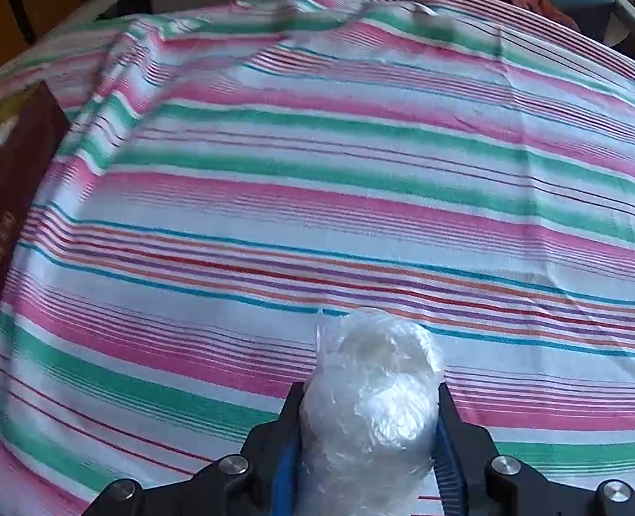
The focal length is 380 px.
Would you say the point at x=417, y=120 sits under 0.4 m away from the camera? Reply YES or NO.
YES
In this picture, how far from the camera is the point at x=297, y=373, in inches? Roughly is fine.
6
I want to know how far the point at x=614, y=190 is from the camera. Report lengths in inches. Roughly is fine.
8
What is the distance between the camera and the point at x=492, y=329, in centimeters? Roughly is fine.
16
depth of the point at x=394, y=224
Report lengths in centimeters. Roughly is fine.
19
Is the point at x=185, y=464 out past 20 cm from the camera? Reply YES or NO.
NO
